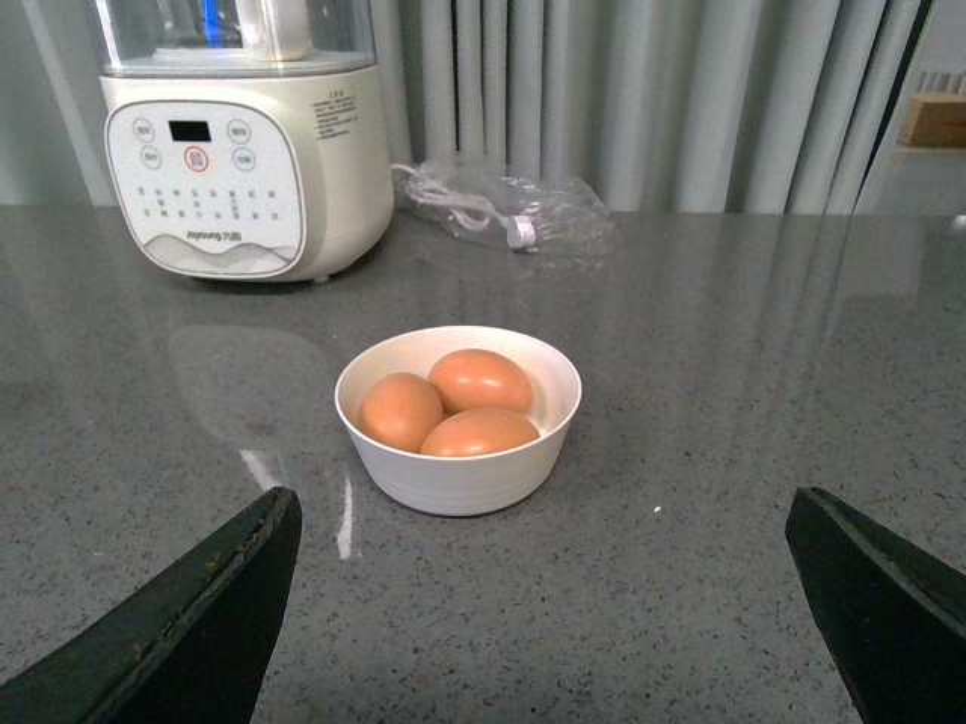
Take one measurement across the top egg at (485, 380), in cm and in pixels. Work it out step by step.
Real size: about 5.0 cm
Edges: (432, 382), (529, 380)
Apparent size = sqrt((529 - 432)^2 + (382 - 380)^2) = 97 px
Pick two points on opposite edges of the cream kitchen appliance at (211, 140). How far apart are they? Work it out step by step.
Real size: about 21.5 cm
Edges: (106, 140), (385, 140)
Apparent size = 385 - 106 = 279 px
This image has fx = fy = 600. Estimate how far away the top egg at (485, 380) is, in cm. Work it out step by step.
Distance = focal length * real size / apparent size = 600 * 5.0 / 97 = 30.9 cm
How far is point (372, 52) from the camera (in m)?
0.527
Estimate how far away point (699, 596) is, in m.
0.240
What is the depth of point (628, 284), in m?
0.519
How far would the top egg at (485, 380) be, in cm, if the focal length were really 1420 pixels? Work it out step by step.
Distance = focal length * real size / apparent size = 1420 * 5.0 / 97 = 73.2 cm
